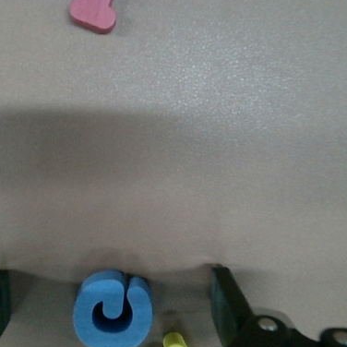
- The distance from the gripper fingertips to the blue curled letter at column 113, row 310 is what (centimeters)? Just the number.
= 2.4
